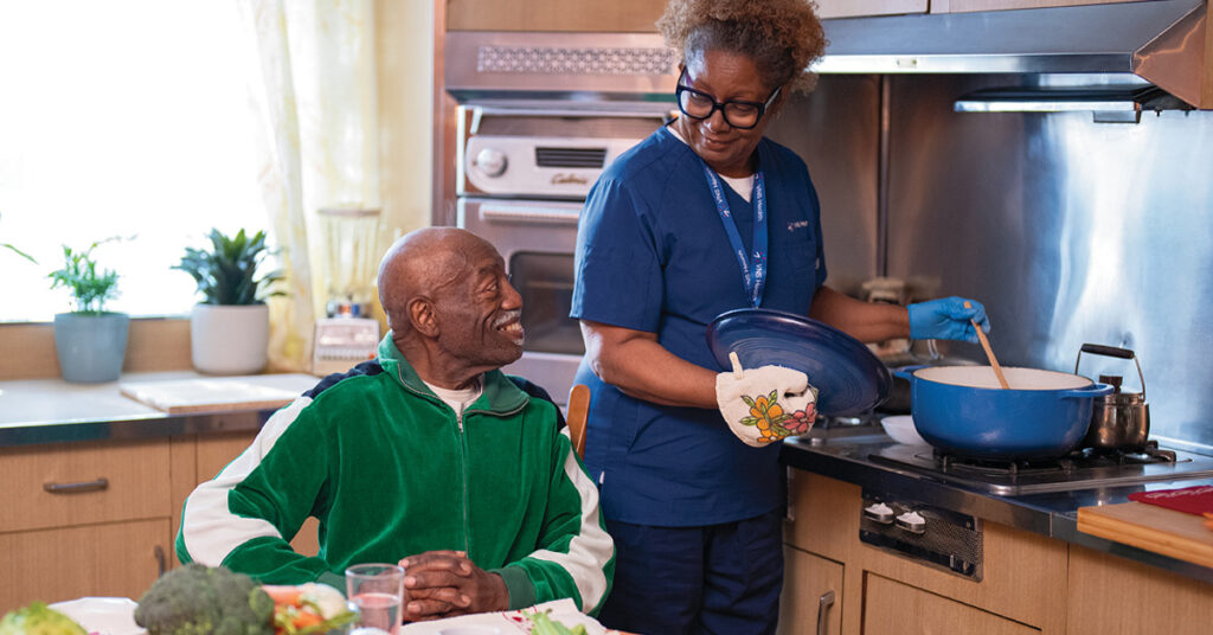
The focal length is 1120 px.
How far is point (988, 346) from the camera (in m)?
2.01
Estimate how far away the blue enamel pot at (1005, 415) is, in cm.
190.8
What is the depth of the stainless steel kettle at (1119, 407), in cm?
206.8
